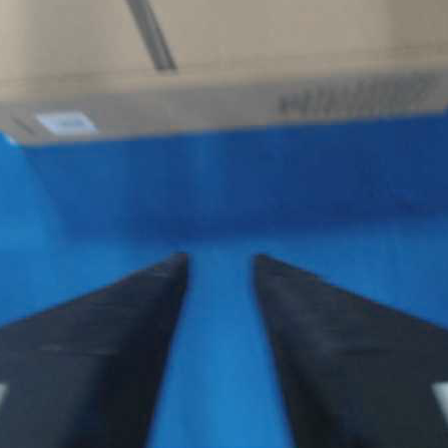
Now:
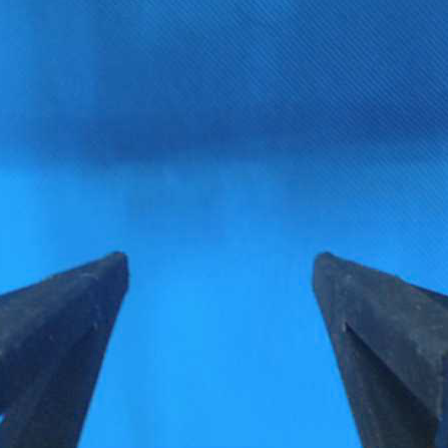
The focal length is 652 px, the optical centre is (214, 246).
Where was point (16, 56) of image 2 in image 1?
[118, 177]
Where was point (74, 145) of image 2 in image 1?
[152, 231]
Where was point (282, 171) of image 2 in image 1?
[288, 245]
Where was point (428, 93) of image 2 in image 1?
[380, 193]
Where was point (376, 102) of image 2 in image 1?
[347, 199]
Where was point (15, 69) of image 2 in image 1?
[117, 185]
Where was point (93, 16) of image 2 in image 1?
[167, 152]
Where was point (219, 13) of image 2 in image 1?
[245, 149]
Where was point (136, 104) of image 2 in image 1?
[193, 204]
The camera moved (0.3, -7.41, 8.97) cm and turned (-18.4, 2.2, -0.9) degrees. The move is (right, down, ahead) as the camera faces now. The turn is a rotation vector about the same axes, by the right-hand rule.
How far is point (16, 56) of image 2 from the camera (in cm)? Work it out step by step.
In image 1: (118, 177)
Lens distortion: small
Without the rotation = (118, 177) rotated by (18.4, -2.2, 0.9) degrees = (85, -54)
Shift in y = -54 - 56 = -110 px
Pixels from centre = -54 - 246 = -300 px
Depth = (focal length · move down - pixels from centre · move ahead) / shift = (652 · (-7.41) - (-300) · 8.97) / (-110) = (-4831.32 - (-2691)) / (-110) = -2140.32 / (-110) = 19.5 cm
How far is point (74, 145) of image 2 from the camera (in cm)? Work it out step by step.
In image 1: (152, 231)
Lens distortion: small
Without the rotation = (152, 231) rotated by (18.4, -2.2, 0.9) degrees = (124, 10)
Shift in y = 10 - 145 = -135 px
Pixels from centre = 10 - 246 = -236 px
Depth = (focal length · move down - pixels from centre · move ahead) / shift = (652 · (-7.41) - (-236) · 8.97) / (-135) = (-4831.32 - (-2116.92)) / (-135) = -2714.4 / (-135) = 20.1 cm
